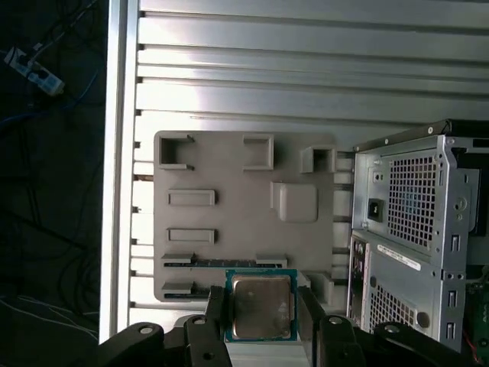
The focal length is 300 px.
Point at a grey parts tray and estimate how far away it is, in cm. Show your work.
Location: (243, 199)
Endpoints: (154, 216), (332, 216)
Apparent size = 332 - 154 = 178 px
Actual size ≈ 21.6 cm
Distance = focal length * actual size / apparent size = 300 * 21.6 / 178 = 36.4 cm
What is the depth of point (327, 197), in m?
0.37
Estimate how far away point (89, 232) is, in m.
1.21
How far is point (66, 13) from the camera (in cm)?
117.2
